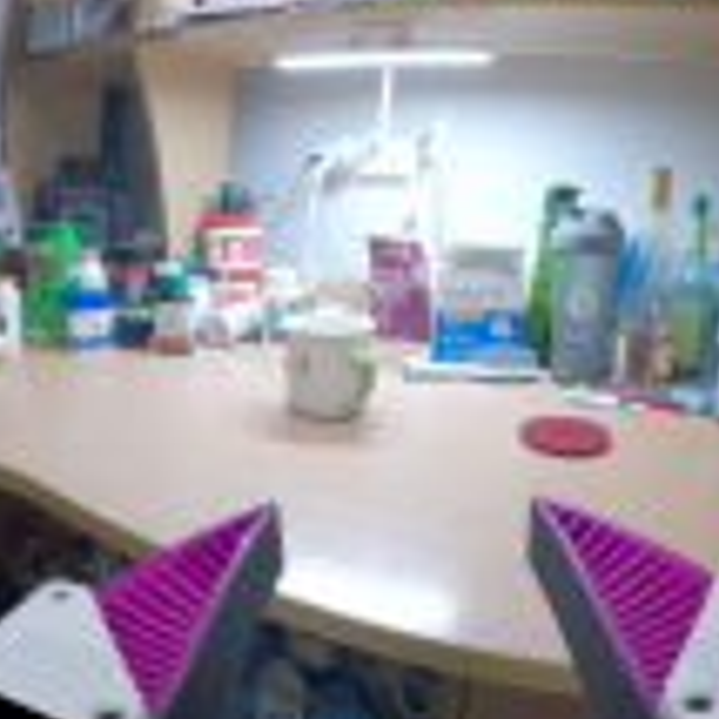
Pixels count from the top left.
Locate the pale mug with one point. (325, 366)
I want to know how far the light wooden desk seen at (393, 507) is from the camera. 429 mm
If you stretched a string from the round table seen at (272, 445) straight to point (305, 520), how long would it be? No round table visible
